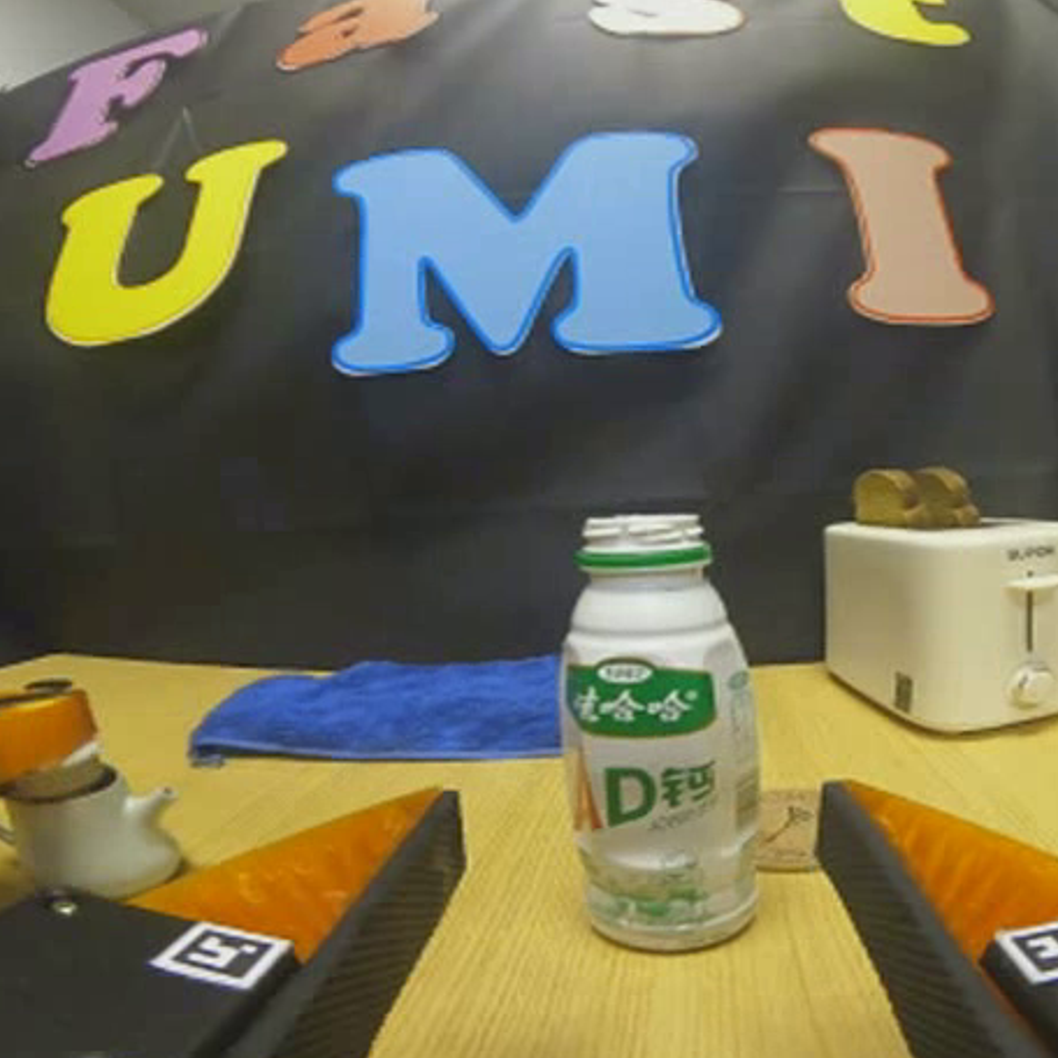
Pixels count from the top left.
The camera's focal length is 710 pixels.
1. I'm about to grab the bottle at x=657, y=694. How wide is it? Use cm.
5.8 centimeters
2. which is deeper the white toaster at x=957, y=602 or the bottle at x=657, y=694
the white toaster
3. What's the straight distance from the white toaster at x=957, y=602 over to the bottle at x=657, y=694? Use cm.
28.4 centimeters
